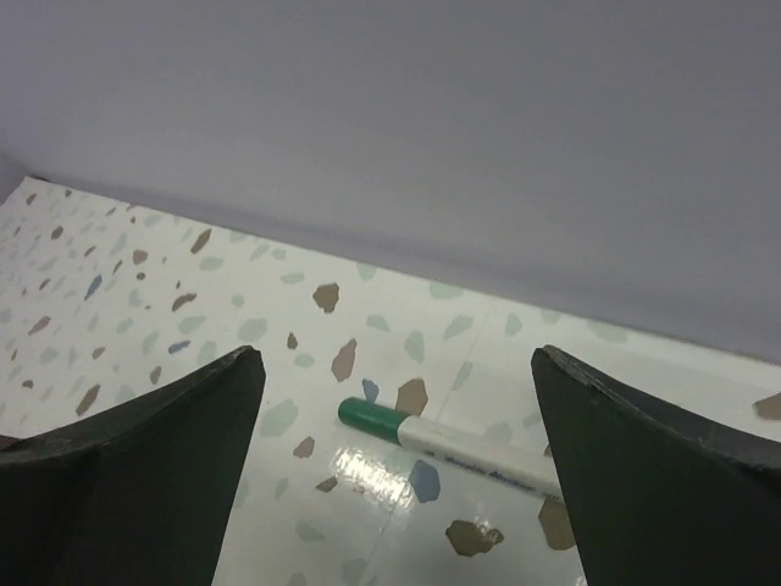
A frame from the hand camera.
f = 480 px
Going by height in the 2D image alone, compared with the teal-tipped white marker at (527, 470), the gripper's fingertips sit higher.
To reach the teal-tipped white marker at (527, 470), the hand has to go right.
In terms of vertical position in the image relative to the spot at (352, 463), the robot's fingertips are further up.
